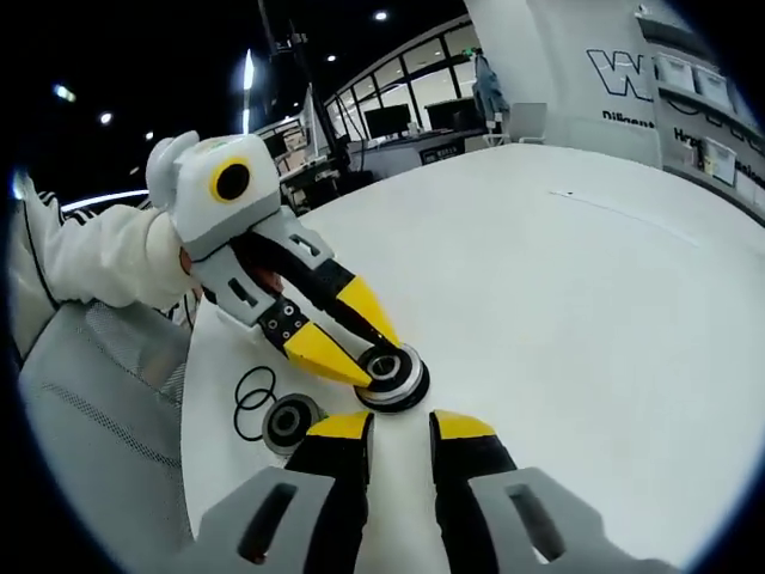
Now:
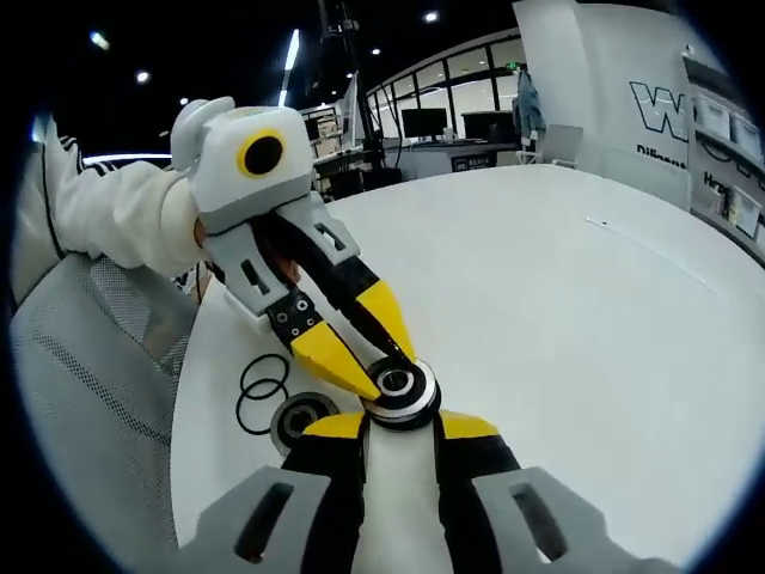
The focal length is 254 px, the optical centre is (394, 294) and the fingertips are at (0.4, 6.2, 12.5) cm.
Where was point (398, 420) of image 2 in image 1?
[389, 401]
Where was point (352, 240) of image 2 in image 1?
[325, 245]
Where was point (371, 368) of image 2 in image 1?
[360, 359]
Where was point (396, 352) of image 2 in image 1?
[380, 339]
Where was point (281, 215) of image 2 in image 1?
[258, 233]
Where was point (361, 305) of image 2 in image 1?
[342, 302]
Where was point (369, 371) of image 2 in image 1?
[359, 361]
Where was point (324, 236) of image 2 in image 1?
[300, 245]
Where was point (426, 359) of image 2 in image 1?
[409, 343]
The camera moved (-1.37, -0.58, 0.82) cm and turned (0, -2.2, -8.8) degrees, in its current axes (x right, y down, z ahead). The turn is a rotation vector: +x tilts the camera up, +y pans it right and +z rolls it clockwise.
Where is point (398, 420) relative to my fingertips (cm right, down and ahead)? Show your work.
Same point in image 1: (389, 401)
Lens distortion: too large to triangulate
Estimated depth ~ 11.1 cm
Right of the camera ~ 0.2 cm
Down from the camera ~ 6.0 cm
Offset = (right, down, depth) - fingertips = (0.2, 6.0, 11.1) - (0.4, 6.2, 12.5) = (-0.2, -0.2, -1.4) cm
Between the fingers? yes
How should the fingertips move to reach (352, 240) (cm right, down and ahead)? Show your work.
Same point in image 1: (325, 245)
Lens distortion: too large to triangulate
Estimated depth ~ 15.0 cm
Right of the camera = (x - centre x) * depth / focal length = (352 - 394) * 15.0 / 254 = -2.5 cm
Down from the camera = (y - centre y) * depth / focal length = (240 - 294) * 15.0 / 254 = -3.2 cm
Offset = (right, down, depth) - fingertips = (-2.5, -3.2, 15.0) - (0.4, 6.2, 12.5) = (-2.9, -9.4, 2.5) cm
Between the fingers? no
